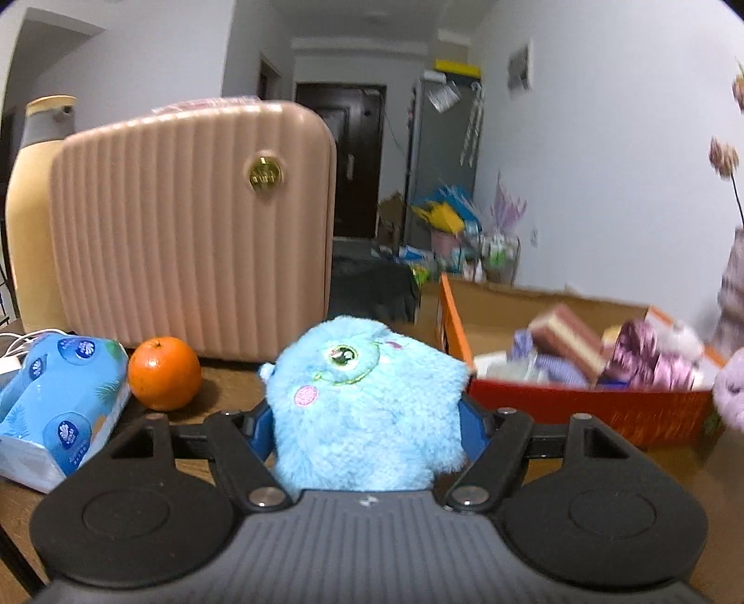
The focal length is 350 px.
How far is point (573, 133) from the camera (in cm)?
119.7
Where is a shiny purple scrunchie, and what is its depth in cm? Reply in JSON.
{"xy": [651, 357], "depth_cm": 25.1}
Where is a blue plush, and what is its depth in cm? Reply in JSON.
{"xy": [365, 399], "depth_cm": 11.7}
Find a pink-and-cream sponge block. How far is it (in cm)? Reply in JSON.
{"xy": [564, 341], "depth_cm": 26.1}
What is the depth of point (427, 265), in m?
2.570
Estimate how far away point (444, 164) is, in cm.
262.3
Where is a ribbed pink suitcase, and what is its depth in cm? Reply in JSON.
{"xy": [195, 228], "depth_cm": 25.2}
